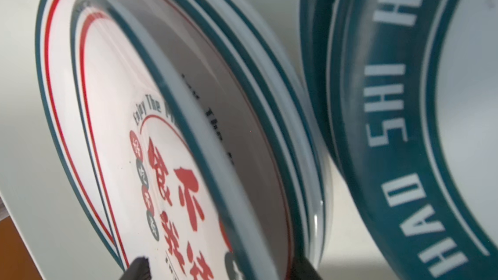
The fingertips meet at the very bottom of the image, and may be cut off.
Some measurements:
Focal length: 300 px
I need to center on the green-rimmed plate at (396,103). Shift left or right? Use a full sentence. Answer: Relative to the end effector, the green-rimmed plate at (396,103) falls on the right.
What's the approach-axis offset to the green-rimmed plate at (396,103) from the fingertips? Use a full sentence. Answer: The green-rimmed plate at (396,103) lies ahead of the gripper tips, along the gripper axis, by 18 mm.
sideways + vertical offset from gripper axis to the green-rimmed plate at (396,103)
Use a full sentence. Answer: The in-plane displacement from the gripper axis to the green-rimmed plate at (396,103) amounts to 55 mm right and 47 mm up.
